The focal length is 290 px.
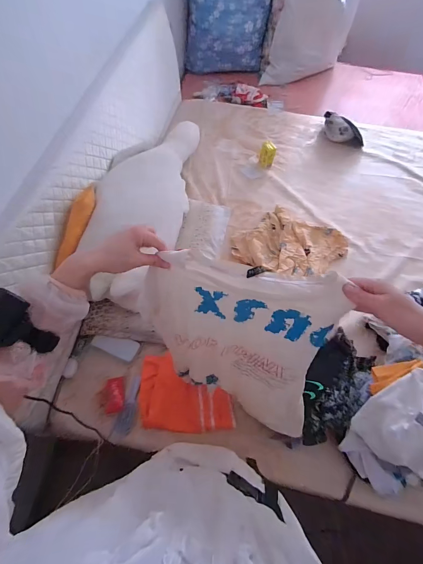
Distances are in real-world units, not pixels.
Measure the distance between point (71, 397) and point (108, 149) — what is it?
866mm

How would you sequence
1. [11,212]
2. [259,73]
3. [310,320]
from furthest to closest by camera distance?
[259,73] → [11,212] → [310,320]

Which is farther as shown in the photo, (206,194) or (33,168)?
(206,194)

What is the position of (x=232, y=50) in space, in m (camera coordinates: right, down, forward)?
(0.134, -1.445, 1.824)

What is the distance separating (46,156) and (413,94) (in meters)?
2.29

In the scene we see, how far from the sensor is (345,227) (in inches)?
49.57

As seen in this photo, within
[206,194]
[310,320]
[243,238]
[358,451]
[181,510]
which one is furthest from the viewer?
[206,194]

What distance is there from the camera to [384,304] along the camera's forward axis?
39.3cm

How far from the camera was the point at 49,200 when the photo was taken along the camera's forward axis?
2.683ft

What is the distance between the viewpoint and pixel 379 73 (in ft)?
6.15

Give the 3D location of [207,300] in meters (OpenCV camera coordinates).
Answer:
(-0.007, 0.034, 0.526)

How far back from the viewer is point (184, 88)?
6.107ft

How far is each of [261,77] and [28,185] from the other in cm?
180.4

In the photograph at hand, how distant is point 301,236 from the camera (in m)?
1.20

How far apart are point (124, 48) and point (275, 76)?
46.14 inches

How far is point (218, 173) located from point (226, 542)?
4.493 feet

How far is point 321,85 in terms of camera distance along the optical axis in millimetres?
2011

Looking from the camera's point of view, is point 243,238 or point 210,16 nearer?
point 243,238

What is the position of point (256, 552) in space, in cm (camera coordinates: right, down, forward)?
(4.7, 28.6, 30.8)

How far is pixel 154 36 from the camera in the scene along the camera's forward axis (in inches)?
52.27

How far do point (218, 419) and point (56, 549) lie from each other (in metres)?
0.68

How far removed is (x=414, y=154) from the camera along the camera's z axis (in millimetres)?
1511

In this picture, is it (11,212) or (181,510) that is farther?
(11,212)
